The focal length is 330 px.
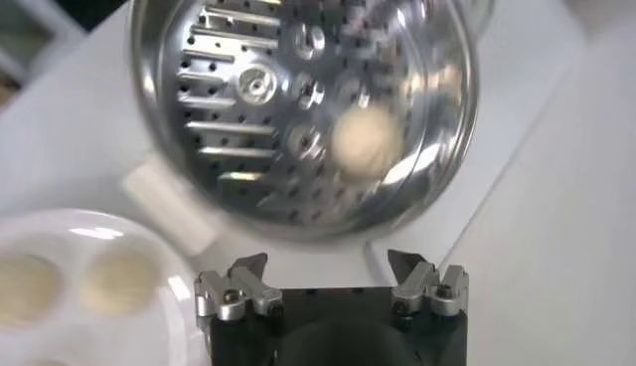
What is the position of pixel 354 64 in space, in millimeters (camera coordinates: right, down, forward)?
(36, -133, 350)

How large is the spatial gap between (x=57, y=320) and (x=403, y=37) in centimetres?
52.2

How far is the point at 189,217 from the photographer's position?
256mm

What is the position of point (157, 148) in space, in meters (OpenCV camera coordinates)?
(-0.114, -0.028, 0.229)

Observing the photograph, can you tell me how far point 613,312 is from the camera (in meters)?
0.653

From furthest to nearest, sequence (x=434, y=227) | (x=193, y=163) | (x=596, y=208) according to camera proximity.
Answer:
(x=596, y=208) > (x=434, y=227) > (x=193, y=163)

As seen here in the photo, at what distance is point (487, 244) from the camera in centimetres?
57.3

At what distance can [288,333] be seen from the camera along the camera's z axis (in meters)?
0.133

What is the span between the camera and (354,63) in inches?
13.78

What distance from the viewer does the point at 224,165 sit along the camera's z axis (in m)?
0.313

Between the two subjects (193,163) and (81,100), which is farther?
(81,100)

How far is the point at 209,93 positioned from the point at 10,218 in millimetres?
299

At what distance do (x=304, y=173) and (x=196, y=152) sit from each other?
0.105m

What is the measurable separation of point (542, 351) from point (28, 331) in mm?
794

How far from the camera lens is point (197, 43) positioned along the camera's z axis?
0.309 meters

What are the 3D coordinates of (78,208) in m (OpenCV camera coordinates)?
(-0.302, 0.024, 0.404)

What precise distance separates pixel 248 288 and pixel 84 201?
363 millimetres

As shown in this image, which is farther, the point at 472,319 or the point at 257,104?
the point at 472,319

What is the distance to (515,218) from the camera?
594 millimetres

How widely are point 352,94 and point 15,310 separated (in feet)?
1.493

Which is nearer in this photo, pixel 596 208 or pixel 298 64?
pixel 298 64

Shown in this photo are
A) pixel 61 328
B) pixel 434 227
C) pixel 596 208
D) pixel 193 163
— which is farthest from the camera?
pixel 596 208

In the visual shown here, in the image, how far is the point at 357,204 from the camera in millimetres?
332
